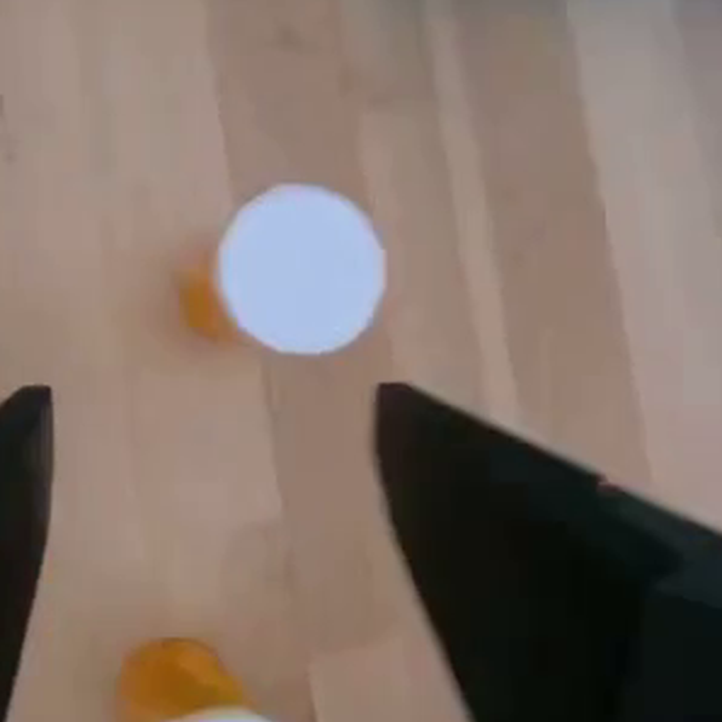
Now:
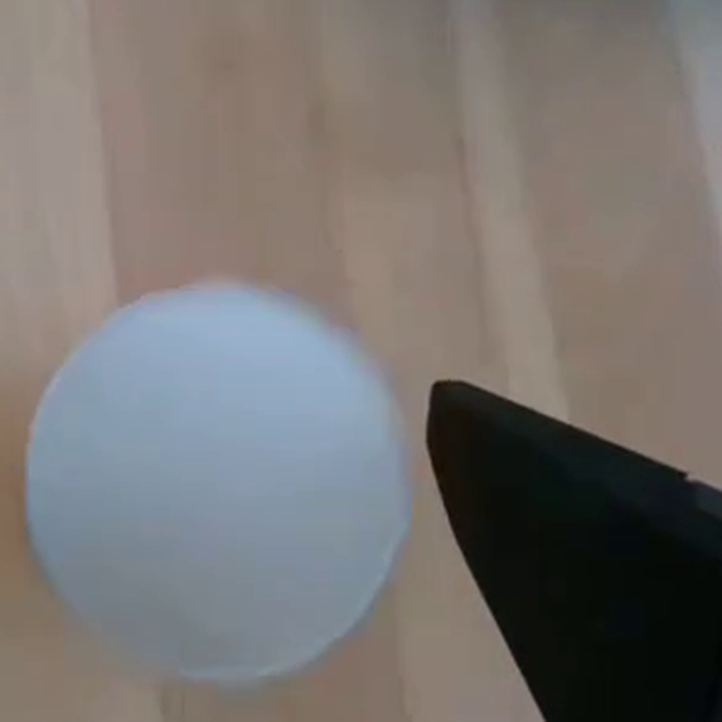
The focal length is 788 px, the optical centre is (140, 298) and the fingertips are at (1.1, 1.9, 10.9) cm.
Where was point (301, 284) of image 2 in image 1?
[337, 182]
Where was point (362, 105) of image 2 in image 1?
[370, 68]
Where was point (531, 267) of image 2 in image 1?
[476, 175]
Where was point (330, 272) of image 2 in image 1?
[354, 174]
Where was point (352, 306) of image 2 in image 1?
[368, 196]
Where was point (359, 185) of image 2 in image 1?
[370, 120]
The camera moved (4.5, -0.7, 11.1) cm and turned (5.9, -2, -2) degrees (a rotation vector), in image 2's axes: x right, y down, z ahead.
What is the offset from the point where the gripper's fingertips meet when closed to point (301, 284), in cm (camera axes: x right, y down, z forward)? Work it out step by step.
Same point in image 1: (337, 182)
Lens distortion: small
Without the rotation = (337, 182) rotated by (-5.9, 2, 2) degrees = (367, 271)
Parallax in x = 367 - 301 = 66 px
Pixels from centre = 367 - 140 = 227 px
Depth = (focal length × move right - pixels from centre × move ahead) / parallax = (788 × 4.5 - 227 × 11.1) / 66 = (3546 - 2519.7) / 66 = 1026.3 / 66 = 15.5 cm
Right of the camera = (x - centre x) × depth / focal length = (301 - 140) × 15.5 / 788 = 3.2 cm
Down from the camera = (y - centre y) × depth / focal length = (284 - 298) × 15.5 / 788 = -0.3 cm
From the fingertips = (right, down, depth) - fingertips = (3.2, -0.3, 15.5) - (1.1, 1.9, 10.9) = (2.1, -2.2, 4.6) cm
Between the fingers? no
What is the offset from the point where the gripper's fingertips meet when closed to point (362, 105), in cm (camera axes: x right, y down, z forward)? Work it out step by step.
Same point in image 1: (370, 68)
Lens distortion: small
Without the rotation = (370, 68) rotated by (-5.9, 2, 2) degrees = (401, 160)
Parallax in y = 160 - 105 = 55 px
Pixels from centre = 160 - 298 = -138 px
Depth = (focal length × move down - pixels from centre × move ahead) / parallax = (788 × (-0.7) - (-138) × 11.1) / 55 = (-551.6 - (-1531.8)) / 55 = 980.2 / 55 = 17.8 cm
Right of the camera = (x - centre x) × depth / focal length = (362 - 140) × 17.8 / 788 = 5.0 cm
Down from the camera = (y - centre y) × depth / focal length = (105 - 298) × 17.8 / 788 = -4.4 cm
From the fingertips = (right, down, depth) - fingertips = (5.0, -4.4, 17.8) - (1.1, 1.9, 10.9) = (3.9, -6.3, 6.9) cm
Between the fingers? no
